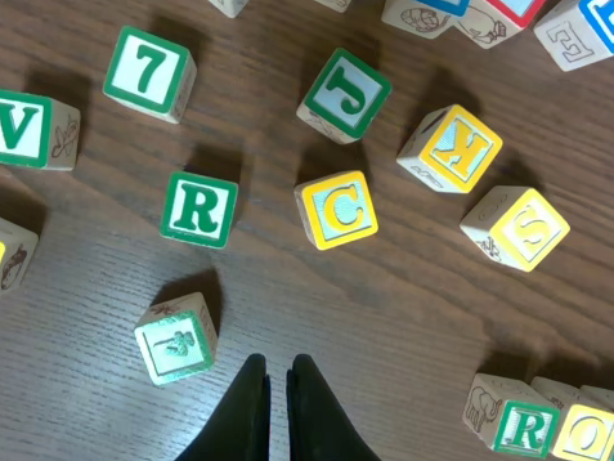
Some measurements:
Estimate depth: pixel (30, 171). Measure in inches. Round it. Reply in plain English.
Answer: Pixel (30, 171) lies at roughly 8 inches from the camera.
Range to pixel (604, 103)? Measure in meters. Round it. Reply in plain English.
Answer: Relative to the camera, pixel (604, 103) sits at a depth of 0.23 meters.
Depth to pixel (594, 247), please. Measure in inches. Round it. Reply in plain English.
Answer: In this image, the depth of pixel (594, 247) is roughly 10 inches.
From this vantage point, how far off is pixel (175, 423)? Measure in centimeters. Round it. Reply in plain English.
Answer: The z-distance from the camera to pixel (175, 423) is 22 centimeters.
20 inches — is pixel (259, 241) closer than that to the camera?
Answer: Yep.
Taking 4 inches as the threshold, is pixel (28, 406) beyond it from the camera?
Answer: Yep.
